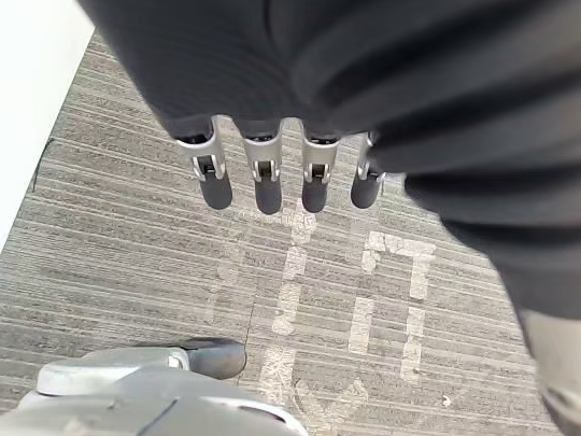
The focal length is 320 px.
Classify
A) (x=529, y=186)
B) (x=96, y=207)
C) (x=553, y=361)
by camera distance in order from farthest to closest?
1. (x=96, y=207)
2. (x=553, y=361)
3. (x=529, y=186)

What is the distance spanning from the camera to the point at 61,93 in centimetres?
59.0

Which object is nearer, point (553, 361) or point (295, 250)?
point (553, 361)

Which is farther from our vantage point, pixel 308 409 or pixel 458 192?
pixel 308 409

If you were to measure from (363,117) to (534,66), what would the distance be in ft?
0.10

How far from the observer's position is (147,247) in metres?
0.58

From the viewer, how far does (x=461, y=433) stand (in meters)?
0.64

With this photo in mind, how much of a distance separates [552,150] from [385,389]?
0.69 metres

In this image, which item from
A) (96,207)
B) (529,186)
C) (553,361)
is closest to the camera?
(529,186)

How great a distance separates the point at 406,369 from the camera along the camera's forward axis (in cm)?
64.3

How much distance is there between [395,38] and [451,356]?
2.515 feet

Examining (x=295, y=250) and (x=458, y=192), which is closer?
(x=458, y=192)

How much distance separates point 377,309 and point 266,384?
0.832 ft

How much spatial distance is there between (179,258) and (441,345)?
0.55 metres

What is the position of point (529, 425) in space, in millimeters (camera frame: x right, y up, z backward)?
(521, -452, -672)

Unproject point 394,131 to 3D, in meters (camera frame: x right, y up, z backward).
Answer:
(0.022, 0.018, -0.066)

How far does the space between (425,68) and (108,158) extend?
648 millimetres

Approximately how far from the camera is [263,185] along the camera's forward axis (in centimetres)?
17.0

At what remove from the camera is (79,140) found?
593mm

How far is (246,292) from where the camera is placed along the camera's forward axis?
0.60 m

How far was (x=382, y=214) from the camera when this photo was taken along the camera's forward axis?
27.05 inches

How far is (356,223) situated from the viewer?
2.200 ft

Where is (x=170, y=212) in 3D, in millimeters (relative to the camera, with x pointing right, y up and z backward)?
(-212, 9, -600)
